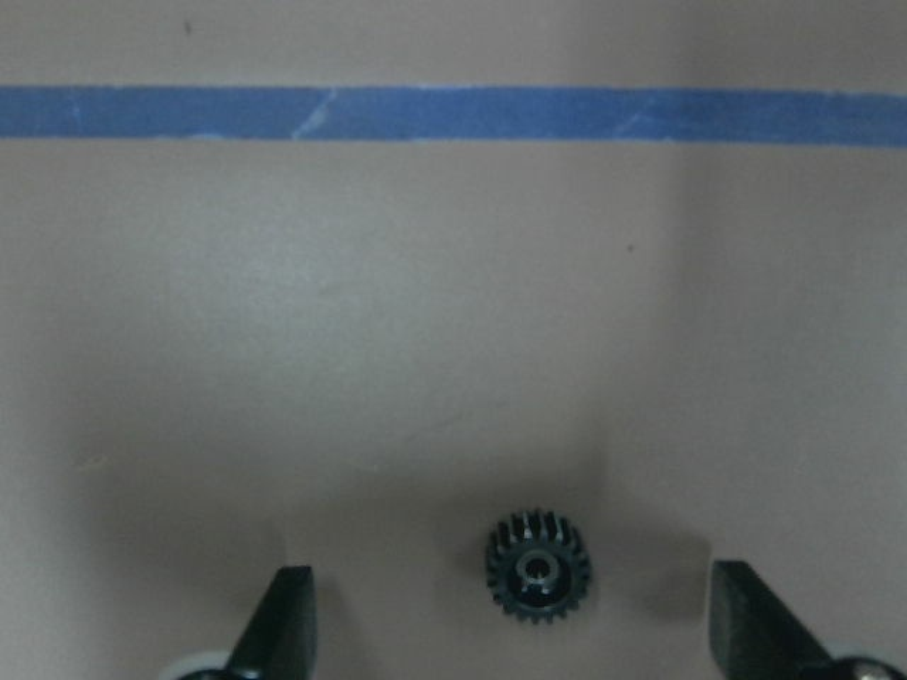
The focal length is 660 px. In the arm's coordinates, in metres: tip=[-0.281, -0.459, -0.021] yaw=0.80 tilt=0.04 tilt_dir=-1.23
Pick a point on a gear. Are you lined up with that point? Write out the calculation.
Gear: at (536, 560)
Going straight down, the gripper lands at: (508, 578)
Gap right in the picture ≈ 0.004 m
Gap up in the picture ≈ 0.014 m
Picture right, in the arm's axes = (cos(yaw), sin(yaw)) = (cos(0.80), sin(0.80)) = (0.697, 0.717)
Picture up, in the arm's axes = (-sin(yaw), cos(yaw)) = (-0.717, 0.697)
Move = gap right × picture right + gap up × picture up = 0.004 × (0.697, 0.717) + 0.014 × (-0.717, 0.697) = (-0.007, 0.013) m
New position = tip + move = (-0.281, -0.459) + (-0.007, 0.013) = (-0.288, -0.446) m
Distance to move = √((-0.007)² + 0.013²) = 0.015 m
Lined up (within 0.02 m)? 0.015 < 0.02, so yes
